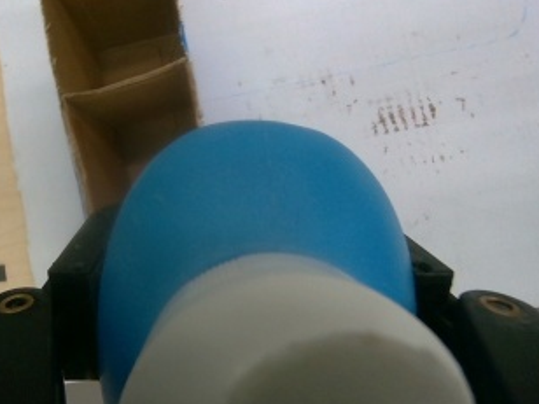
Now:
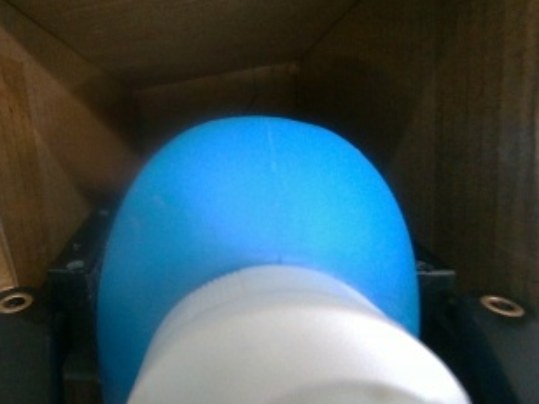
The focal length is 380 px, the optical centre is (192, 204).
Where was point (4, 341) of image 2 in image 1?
on the gripper
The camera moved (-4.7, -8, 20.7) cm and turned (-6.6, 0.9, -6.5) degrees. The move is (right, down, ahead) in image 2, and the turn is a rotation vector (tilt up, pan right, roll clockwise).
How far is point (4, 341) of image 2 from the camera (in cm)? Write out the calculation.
Same point in image 1: it moves with the camera, so can't triangulate
Depth ~ 5.8 cm
